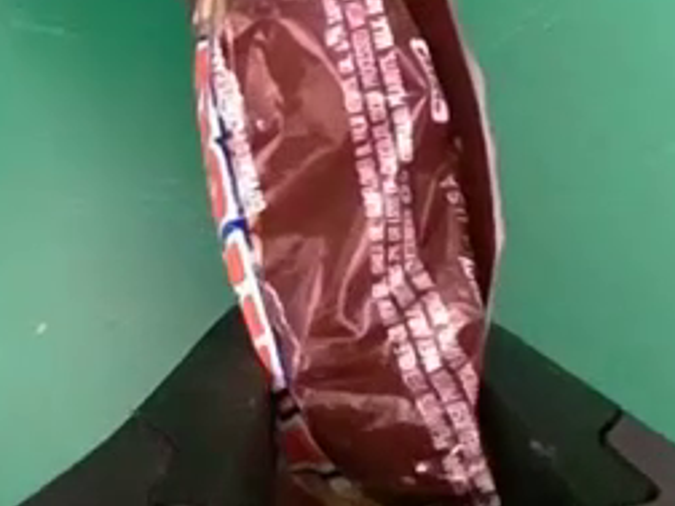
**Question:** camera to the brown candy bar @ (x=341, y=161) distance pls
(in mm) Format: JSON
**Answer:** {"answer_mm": 87}

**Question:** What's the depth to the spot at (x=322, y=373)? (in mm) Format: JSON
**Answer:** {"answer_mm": 84}

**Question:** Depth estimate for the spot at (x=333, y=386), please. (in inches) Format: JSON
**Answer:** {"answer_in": 3}

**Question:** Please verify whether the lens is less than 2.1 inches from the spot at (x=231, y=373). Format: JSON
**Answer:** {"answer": false}

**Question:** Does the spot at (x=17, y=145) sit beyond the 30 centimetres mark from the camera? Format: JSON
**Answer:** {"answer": false}

